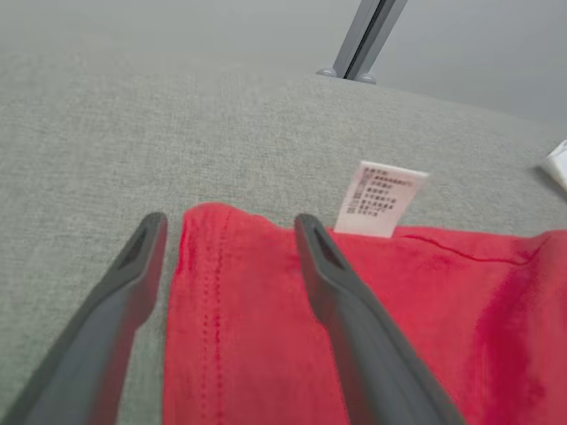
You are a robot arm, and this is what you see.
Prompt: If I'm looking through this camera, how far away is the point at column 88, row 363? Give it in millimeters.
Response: Roughly 58 mm.

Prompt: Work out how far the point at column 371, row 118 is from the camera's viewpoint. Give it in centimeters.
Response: It's 24.0 cm away.

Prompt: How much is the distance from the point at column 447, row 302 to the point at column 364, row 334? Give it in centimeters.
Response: Estimated: 9.6 cm.

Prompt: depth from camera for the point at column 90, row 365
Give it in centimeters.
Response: The camera is 5.8 cm from the point at column 90, row 365.

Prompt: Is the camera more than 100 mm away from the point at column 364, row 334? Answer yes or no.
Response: No

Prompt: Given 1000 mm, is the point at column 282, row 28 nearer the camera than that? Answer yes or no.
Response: Yes

